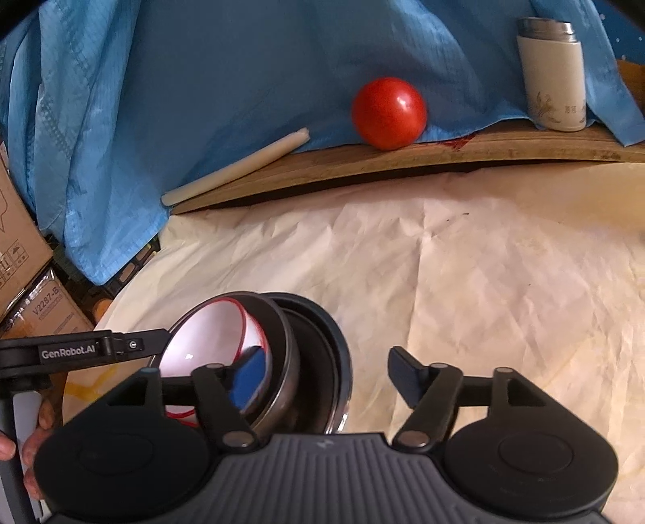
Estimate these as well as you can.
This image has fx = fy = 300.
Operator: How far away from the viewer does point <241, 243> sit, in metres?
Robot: About 0.380 m
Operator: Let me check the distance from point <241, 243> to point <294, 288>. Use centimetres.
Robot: About 13.3 cm
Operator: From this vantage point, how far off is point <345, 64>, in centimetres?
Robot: About 25.1 cm
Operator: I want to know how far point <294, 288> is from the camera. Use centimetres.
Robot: About 28.9 cm
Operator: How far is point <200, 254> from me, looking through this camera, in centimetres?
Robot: About 40.9 cm
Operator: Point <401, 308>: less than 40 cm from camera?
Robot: Yes
